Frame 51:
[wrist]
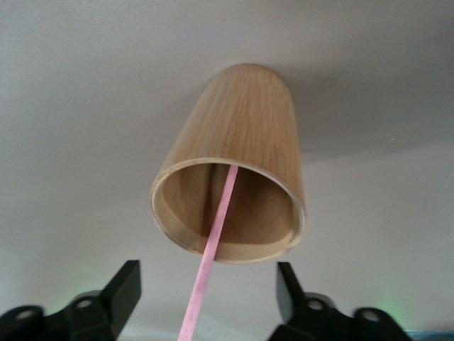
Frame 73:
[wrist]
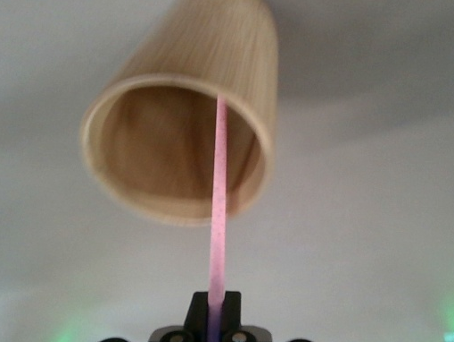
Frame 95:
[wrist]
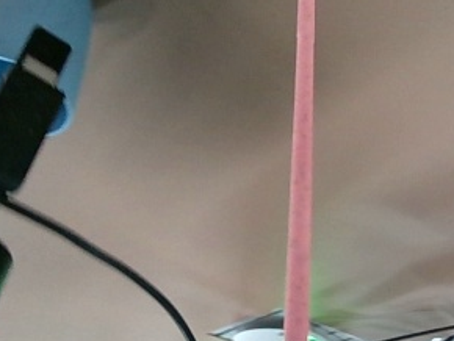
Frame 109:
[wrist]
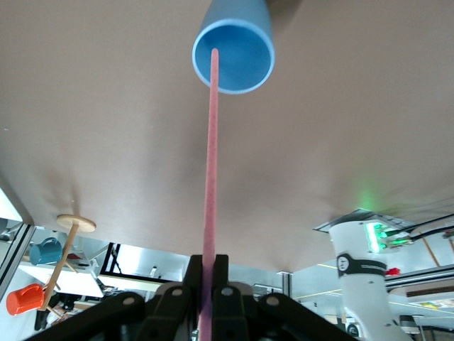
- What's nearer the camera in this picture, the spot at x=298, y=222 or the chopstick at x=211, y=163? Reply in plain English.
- I'd say the chopstick at x=211, y=163.
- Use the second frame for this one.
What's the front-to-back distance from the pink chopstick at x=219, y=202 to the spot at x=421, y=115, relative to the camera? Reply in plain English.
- The spot at x=421, y=115 sits 9cm further back.
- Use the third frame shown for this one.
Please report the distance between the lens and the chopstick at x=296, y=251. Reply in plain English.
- 17cm.
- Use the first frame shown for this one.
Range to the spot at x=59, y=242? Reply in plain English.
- Roughly 42cm from the viewpoint.
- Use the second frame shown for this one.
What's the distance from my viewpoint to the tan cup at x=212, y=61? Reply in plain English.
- 15cm or so.
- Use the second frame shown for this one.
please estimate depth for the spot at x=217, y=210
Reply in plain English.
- Close to 16cm.
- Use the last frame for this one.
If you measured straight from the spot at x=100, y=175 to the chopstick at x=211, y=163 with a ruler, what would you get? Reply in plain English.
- Around 60cm, point to point.
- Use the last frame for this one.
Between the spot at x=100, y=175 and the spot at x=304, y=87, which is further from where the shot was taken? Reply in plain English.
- I'd go with the spot at x=100, y=175.
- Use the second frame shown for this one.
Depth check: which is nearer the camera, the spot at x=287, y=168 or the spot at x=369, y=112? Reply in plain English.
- That would be the spot at x=369, y=112.
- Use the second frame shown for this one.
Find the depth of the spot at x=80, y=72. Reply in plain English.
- Around 27cm.
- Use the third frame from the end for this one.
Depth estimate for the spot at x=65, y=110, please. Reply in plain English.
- Looks like 29cm.
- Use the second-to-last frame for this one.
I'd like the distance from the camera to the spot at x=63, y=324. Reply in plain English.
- It's 111cm away.
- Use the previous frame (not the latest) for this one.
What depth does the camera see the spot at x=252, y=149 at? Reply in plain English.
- About 61cm.
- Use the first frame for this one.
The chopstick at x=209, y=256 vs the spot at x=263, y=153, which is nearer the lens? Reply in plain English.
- The spot at x=263, y=153 is the nearer one.
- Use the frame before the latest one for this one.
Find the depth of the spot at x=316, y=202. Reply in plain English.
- About 67cm.
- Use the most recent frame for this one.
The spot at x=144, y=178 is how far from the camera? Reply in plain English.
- The depth is 68cm.
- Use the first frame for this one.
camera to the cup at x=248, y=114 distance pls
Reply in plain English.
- Estimated at 15cm.
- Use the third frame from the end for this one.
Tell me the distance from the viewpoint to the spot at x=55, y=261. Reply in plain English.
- Approximately 45cm.
